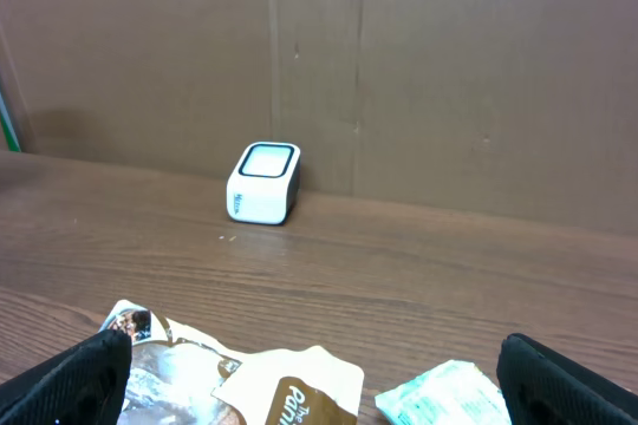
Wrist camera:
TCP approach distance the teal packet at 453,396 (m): 0.114
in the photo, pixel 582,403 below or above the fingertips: below
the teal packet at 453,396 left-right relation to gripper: right
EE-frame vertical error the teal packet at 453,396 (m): down: 0.154
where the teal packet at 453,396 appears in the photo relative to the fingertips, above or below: below
